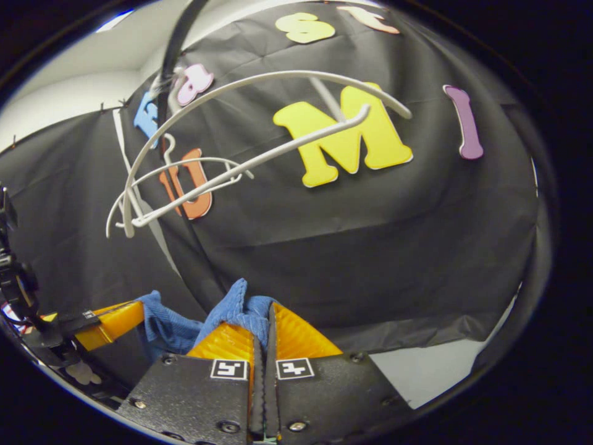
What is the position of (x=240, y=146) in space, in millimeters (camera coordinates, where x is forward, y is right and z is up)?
(609, -180, 294)

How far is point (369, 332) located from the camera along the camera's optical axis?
85.1 cm

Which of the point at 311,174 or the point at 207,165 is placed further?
the point at 207,165

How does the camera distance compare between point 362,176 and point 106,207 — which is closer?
point 362,176

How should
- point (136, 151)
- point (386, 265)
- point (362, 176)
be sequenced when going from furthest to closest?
point (136, 151) > point (386, 265) > point (362, 176)

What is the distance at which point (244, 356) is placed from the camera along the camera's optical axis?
0.069 metres

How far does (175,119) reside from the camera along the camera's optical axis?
15.8 cm

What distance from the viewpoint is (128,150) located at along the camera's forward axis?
0.760m

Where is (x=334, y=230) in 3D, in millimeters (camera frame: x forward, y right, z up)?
(631, 123, -30)

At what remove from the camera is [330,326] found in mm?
840

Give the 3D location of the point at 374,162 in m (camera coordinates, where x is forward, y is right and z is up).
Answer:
(0.516, 0.229, 0.190)

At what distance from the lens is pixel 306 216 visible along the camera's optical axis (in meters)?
0.638

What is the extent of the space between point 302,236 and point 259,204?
19.1 centimetres

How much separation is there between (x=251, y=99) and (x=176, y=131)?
0.386m

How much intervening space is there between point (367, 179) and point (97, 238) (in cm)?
128.6

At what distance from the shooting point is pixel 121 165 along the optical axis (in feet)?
2.204

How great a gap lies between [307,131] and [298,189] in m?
0.204

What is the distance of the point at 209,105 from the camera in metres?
0.582

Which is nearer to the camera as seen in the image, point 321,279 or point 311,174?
point 311,174

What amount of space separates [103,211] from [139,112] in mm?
646

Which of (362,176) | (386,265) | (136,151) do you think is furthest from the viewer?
(136,151)

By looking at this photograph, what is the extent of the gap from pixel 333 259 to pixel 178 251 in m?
0.769

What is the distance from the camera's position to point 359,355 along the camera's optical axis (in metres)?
0.063
